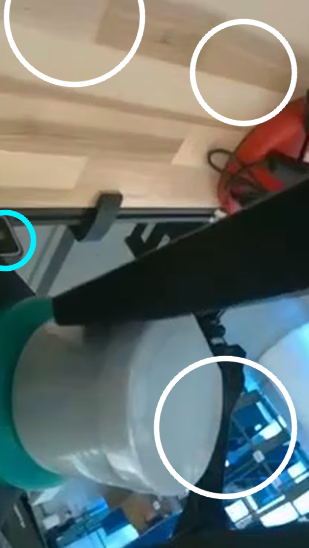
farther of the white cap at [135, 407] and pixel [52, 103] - Pixel [52, 103]
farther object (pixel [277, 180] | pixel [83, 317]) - Pixel [277, 180]
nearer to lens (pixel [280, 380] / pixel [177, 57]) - Pixel [177, 57]
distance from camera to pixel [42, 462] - 7 centimetres
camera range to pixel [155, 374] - 7 centimetres
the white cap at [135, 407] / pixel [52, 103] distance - 34 centimetres
